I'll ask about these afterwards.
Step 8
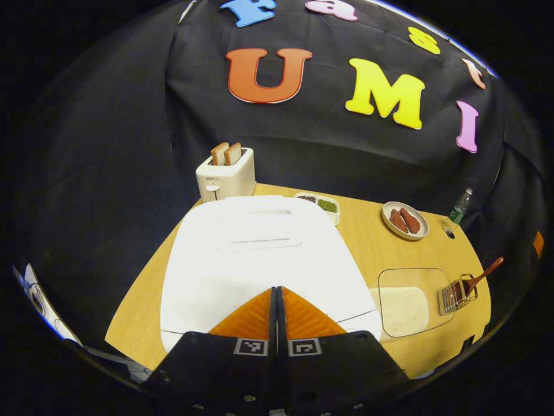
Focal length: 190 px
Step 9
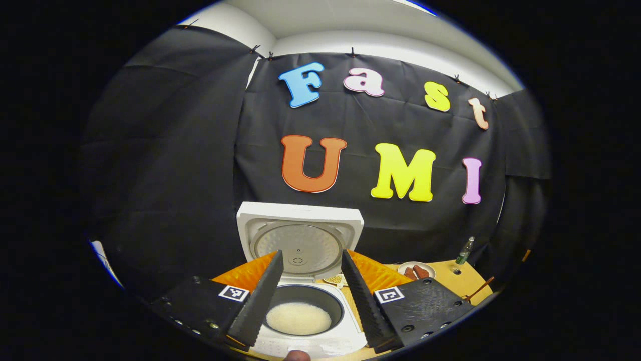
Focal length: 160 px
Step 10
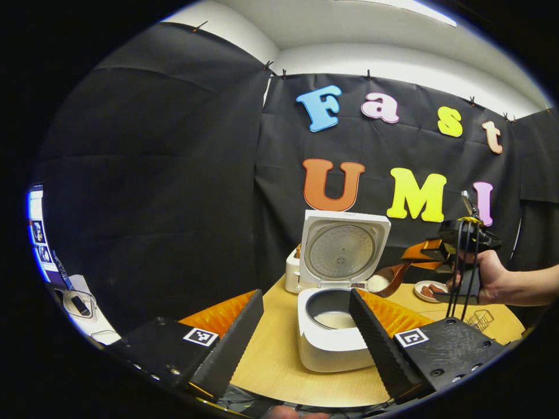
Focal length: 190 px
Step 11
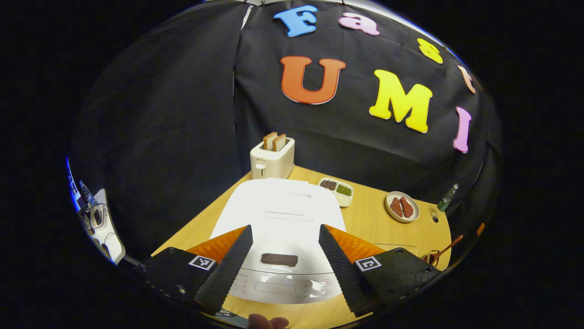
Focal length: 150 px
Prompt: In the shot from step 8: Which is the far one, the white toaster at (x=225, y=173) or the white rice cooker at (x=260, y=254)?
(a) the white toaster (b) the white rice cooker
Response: a

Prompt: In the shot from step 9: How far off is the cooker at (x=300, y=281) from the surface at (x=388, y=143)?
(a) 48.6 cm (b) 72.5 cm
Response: b

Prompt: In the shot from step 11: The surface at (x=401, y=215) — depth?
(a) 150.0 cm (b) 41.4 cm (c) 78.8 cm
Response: b

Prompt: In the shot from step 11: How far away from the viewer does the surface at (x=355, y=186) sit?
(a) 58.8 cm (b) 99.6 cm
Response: a

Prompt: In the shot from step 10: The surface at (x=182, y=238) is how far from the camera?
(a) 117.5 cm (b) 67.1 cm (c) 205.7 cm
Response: b

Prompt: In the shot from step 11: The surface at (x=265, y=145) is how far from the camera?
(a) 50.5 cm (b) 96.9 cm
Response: a

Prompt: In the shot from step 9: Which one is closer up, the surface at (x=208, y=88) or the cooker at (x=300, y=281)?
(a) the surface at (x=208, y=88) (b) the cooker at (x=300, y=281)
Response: b

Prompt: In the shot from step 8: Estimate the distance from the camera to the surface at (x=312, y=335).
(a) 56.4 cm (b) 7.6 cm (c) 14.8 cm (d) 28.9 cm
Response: b

